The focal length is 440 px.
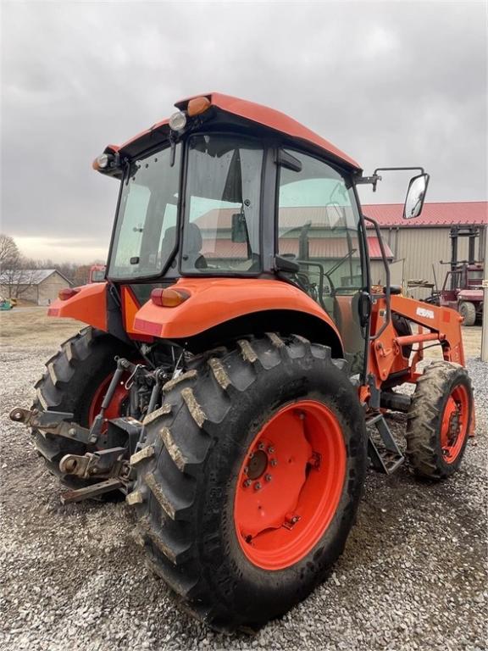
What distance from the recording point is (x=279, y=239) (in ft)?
7.77

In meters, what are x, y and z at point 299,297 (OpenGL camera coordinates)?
(0.27, 0.13, -2.13)

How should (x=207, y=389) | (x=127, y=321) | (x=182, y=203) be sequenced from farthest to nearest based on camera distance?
(x=127, y=321) → (x=182, y=203) → (x=207, y=389)

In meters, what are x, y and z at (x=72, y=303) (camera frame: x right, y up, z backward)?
(-1.08, 0.14, -2.75)

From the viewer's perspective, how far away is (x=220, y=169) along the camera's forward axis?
2234 millimetres

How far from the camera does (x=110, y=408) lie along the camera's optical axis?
3096 mm

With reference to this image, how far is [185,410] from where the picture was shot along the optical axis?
1.76 m

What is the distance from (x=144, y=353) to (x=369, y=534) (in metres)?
1.74

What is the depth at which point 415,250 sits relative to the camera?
88.6 feet

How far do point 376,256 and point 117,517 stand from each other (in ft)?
11.2

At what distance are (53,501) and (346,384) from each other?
2.20m

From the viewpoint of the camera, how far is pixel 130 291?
2.68 m

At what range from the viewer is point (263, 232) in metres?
2.28

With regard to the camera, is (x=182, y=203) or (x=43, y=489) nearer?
(x=182, y=203)

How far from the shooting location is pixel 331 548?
2.16m

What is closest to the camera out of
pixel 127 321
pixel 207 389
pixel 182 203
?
pixel 207 389

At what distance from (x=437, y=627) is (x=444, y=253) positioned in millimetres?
27936

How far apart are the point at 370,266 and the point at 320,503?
1.74 m

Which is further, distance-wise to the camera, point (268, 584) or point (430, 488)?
point (430, 488)

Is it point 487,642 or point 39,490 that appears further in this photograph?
point 39,490

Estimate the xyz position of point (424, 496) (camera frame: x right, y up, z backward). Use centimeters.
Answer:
(128, -121, -310)

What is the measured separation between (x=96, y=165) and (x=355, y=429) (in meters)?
2.28

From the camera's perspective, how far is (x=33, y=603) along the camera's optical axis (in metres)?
2.07
